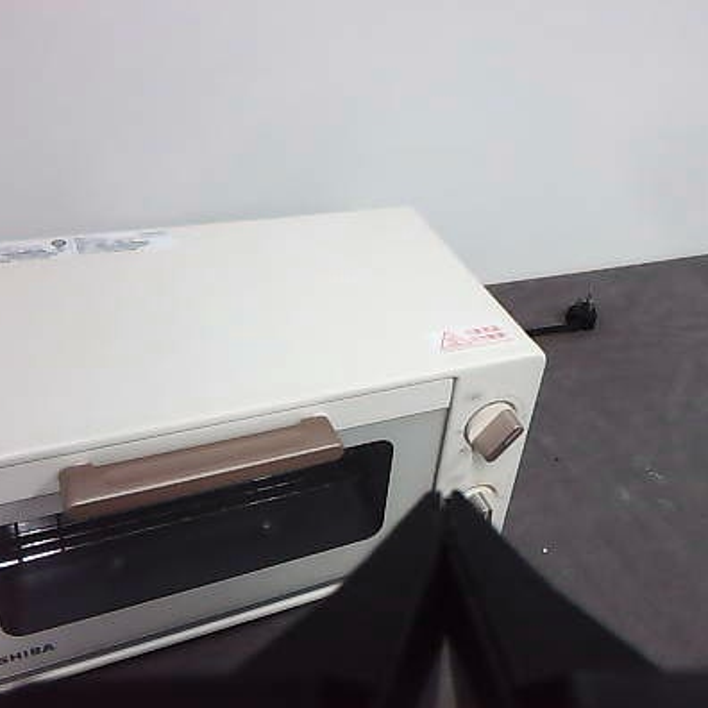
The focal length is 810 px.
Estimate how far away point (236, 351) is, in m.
0.452
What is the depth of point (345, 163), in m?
0.788
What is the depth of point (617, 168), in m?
0.944
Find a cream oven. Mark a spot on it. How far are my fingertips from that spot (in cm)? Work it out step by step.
Where the fingertips would meet: pixel (450, 550), depth: about 12.3 cm
Cream oven: pixel (140, 442), depth: about 39.4 cm
Ahead = object depth - fingertip depth = 39.4 - 12.3 = 27.1 cm
Right of the fingertips: about -14.8 cm
Down from the fingertips: about 1.2 cm
Distance = sqrt(ahead^2 + right^2 + down^2) = sqrt(27.1^2 + (-14.8)^2 + 1.2^2) = 30.9 cm
